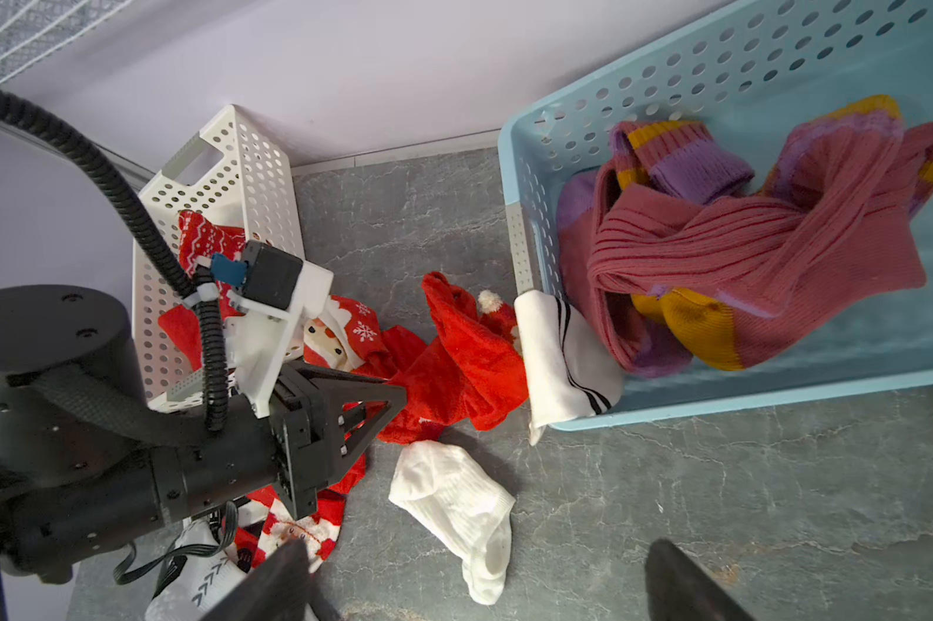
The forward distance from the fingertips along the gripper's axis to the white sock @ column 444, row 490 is 7 inches.
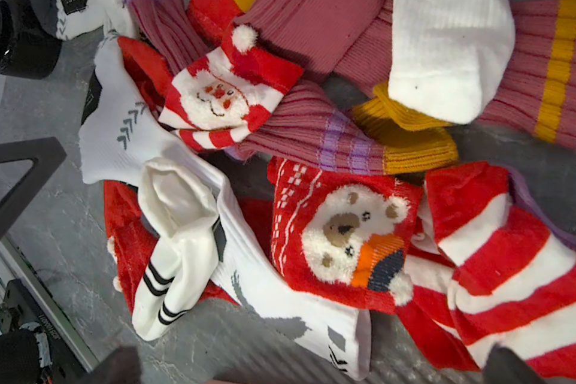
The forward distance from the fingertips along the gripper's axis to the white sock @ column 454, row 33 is 6 inches.
